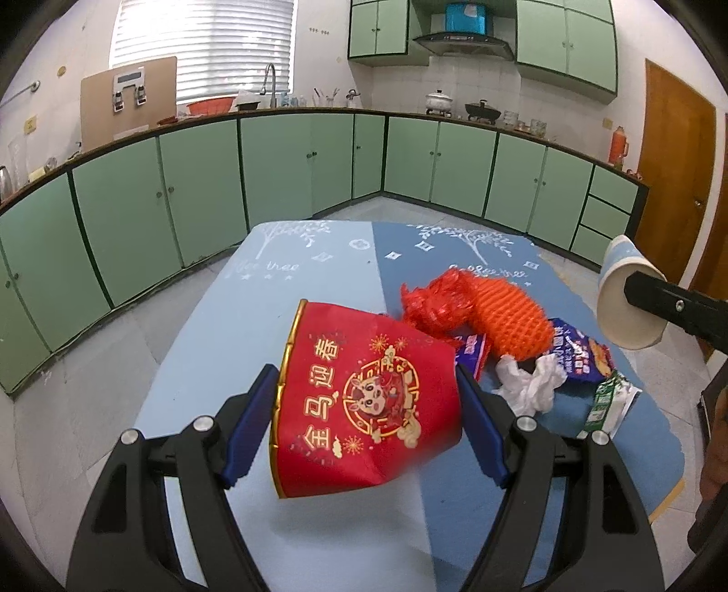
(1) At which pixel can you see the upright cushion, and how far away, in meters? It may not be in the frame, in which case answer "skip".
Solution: skip
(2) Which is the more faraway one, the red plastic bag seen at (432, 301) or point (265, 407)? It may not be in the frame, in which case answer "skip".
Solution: The red plastic bag seen at (432, 301).
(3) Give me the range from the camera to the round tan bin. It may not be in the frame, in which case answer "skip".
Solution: skip
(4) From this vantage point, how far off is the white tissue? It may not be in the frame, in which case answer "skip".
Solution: 0.190 m.
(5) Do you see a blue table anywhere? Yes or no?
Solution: Yes.
